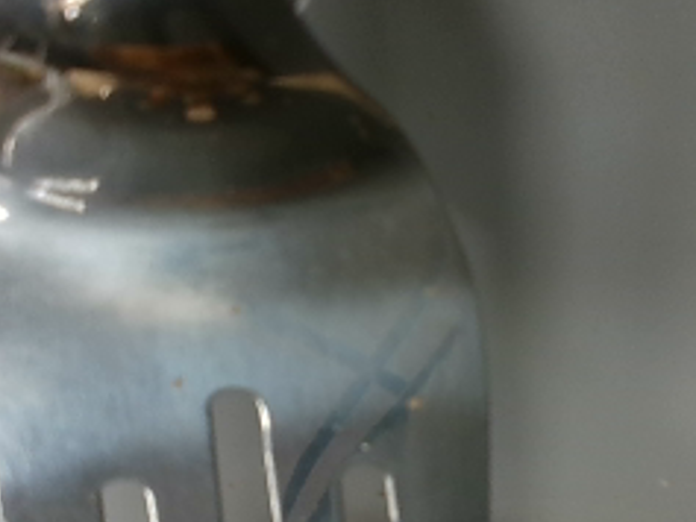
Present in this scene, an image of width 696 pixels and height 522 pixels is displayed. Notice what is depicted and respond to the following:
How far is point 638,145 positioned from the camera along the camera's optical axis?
0.112 meters

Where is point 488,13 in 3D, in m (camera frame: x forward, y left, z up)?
(0.104, -0.016, 0.029)

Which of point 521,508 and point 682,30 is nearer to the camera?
point 682,30

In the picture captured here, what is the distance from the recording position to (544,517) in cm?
13.7

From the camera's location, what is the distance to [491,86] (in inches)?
4.25

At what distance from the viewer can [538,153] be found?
0.367 feet

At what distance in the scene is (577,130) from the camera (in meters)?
0.111

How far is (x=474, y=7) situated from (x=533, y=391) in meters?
0.054

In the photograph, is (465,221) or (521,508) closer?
(465,221)

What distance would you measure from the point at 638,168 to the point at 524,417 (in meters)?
0.039

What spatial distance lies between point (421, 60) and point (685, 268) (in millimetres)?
46

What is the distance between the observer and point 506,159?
0.112 m

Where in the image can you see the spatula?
(230, 288)

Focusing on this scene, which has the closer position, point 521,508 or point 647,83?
point 647,83

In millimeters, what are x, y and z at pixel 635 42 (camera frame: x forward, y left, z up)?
(106, -34, 26)

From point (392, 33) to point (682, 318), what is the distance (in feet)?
0.184

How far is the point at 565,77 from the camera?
4.25 inches

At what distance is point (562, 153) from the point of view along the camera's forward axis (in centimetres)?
11.2
